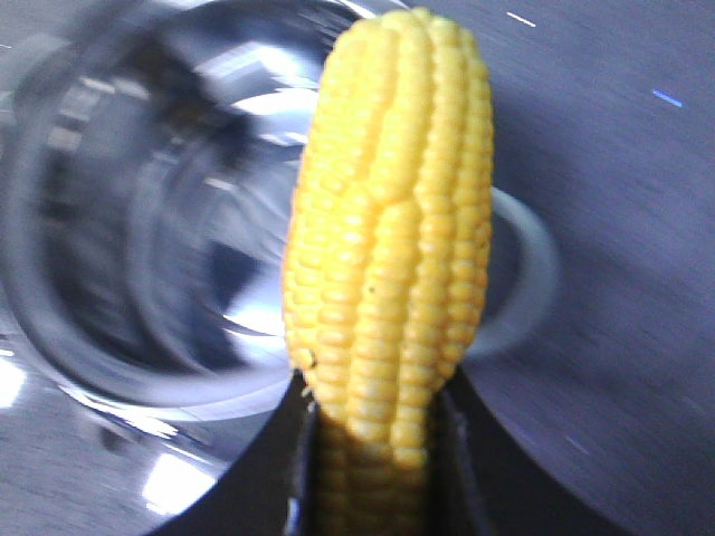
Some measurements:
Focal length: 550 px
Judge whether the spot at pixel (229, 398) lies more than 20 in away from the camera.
No
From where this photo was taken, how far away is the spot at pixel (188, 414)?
20.8 cm
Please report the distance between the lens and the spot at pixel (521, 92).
39.1 cm
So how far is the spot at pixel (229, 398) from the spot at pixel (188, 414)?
1.7 cm
